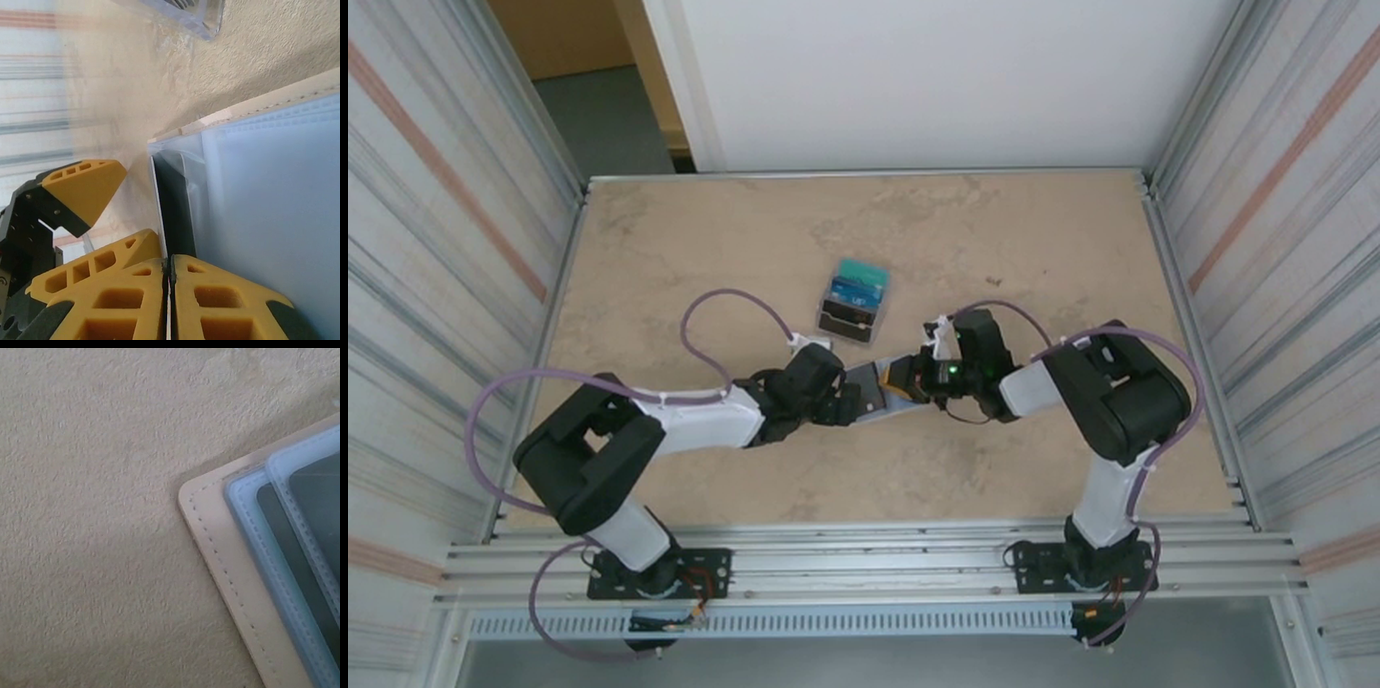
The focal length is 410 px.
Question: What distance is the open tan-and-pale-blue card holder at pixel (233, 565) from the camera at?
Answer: 10.7 cm

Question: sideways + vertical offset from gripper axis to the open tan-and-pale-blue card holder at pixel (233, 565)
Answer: 2.2 cm right, 0.9 cm up

